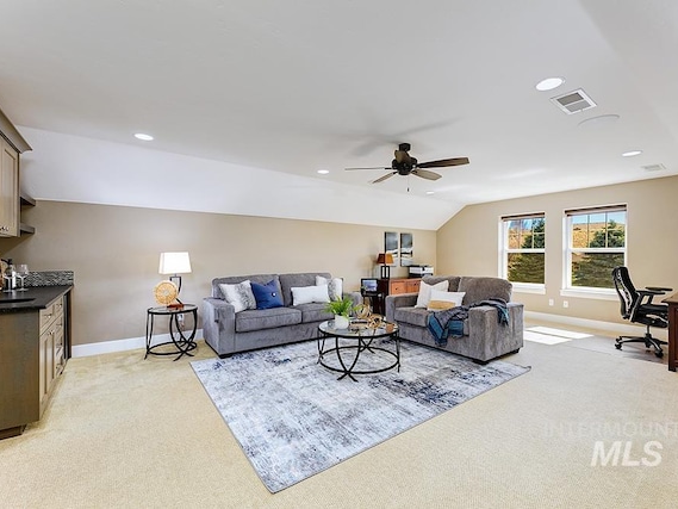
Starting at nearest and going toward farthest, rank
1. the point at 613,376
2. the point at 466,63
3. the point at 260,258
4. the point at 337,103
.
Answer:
the point at 466,63, the point at 337,103, the point at 613,376, the point at 260,258

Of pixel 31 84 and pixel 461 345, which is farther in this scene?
pixel 461 345

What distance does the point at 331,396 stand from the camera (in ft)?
9.84

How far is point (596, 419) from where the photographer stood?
2.62 metres

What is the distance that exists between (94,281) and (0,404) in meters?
2.21

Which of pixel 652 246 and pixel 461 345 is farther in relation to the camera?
pixel 652 246

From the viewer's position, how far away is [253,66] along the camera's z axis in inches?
84.7

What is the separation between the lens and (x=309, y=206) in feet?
19.3

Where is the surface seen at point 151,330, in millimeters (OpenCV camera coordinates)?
(-2490, 1015, 4515)

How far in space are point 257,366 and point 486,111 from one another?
11.1 feet

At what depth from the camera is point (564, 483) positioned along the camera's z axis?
6.19 feet

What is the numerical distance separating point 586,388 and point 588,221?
155 inches

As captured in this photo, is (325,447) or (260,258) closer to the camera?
(325,447)

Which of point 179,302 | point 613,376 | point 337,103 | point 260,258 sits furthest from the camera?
point 260,258

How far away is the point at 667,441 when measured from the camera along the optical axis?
90.7 inches

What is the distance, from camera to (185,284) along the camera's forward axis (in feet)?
16.0

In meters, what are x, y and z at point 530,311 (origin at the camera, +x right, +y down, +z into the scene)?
(3.75, 1.12, 6.66)

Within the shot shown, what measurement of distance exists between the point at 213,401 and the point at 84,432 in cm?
90

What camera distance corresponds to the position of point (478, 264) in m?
7.53

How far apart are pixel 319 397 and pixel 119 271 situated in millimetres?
3216

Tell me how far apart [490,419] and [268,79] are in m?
2.98

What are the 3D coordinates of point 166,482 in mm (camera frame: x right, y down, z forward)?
(-967, 1273, 1898)

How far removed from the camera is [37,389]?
242 centimetres
